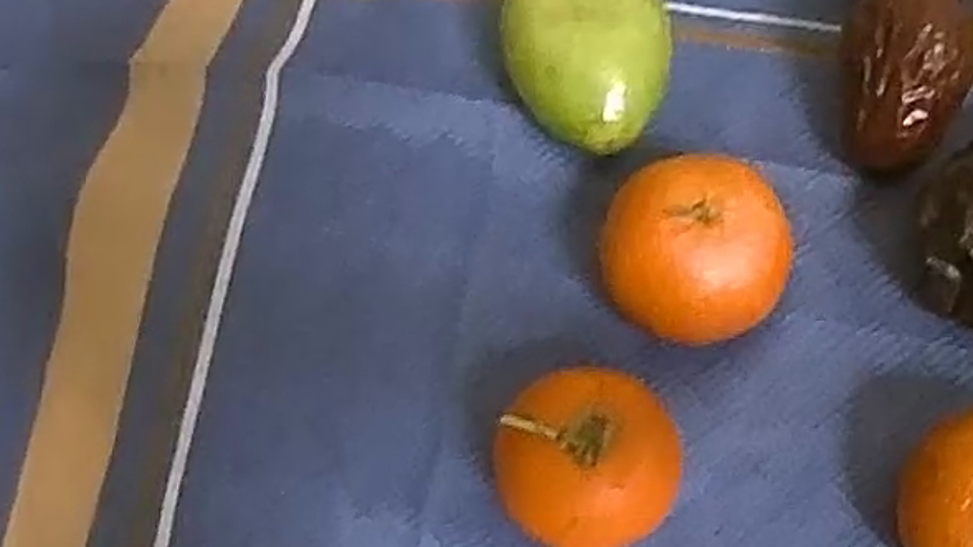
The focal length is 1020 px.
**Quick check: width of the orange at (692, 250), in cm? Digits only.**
3.8

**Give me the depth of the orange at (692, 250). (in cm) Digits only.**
19.2

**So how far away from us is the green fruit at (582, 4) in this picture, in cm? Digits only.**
21.1

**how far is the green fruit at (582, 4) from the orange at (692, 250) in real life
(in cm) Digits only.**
6.0

